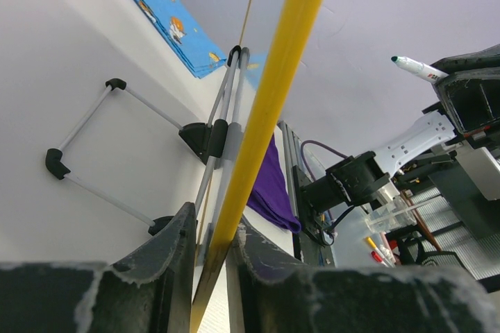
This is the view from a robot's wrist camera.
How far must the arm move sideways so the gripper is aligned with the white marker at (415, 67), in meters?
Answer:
0.151 meters to the right
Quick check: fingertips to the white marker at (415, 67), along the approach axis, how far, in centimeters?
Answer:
11.3 centimeters
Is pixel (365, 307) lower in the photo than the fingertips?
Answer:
yes
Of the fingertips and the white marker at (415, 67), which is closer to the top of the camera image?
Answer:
the white marker at (415, 67)
